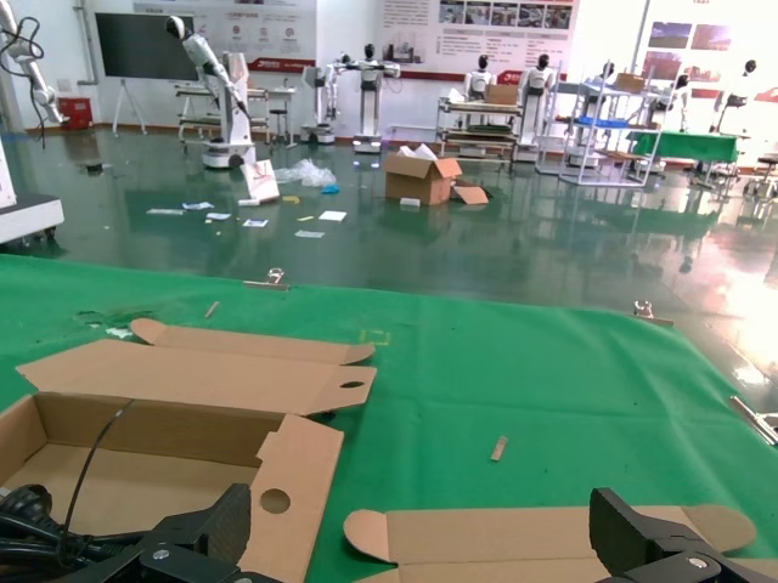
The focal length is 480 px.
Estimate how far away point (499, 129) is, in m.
5.255
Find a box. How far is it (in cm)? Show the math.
Location: (419, 179)
Opposite edges: (387, 177), (451, 183)
Size in the image = sqrt((451 - 387)^2 + (183 - 177)^2) = 64 px
Actual size ≈ 56.3 cm
Depth = focal length * actual size / size in the image = 480 * 56.3 / 64 = 422.2 cm
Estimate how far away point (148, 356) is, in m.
0.526
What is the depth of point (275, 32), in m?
5.340
